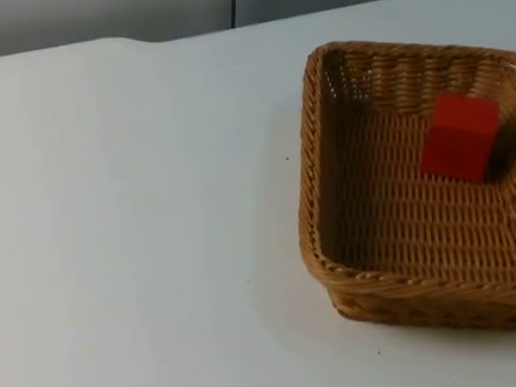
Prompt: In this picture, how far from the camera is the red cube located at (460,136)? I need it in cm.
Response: 55.6 centimetres

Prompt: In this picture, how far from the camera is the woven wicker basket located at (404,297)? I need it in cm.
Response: 45.0 centimetres

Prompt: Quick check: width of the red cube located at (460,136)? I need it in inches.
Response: 2.0 inches

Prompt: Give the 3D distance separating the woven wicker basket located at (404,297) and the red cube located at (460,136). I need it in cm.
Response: 17.6 centimetres

